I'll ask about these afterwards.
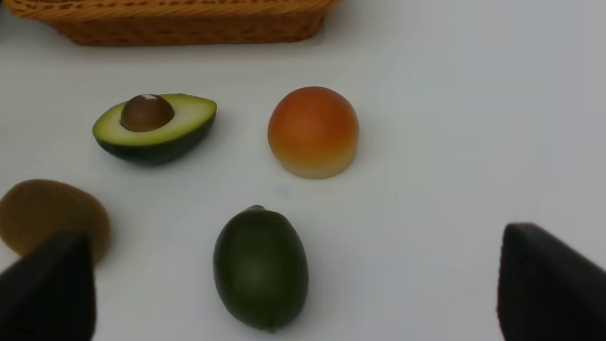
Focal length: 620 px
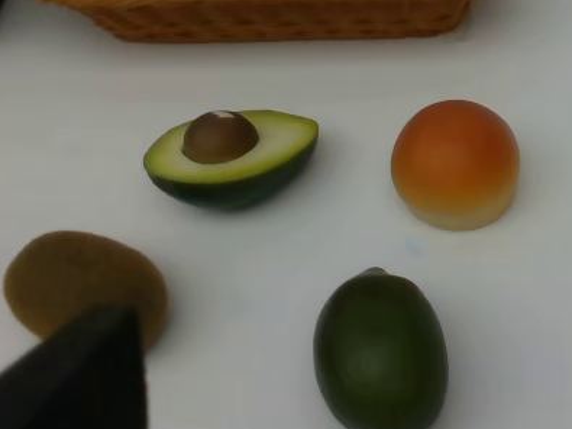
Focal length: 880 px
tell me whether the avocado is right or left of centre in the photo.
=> right
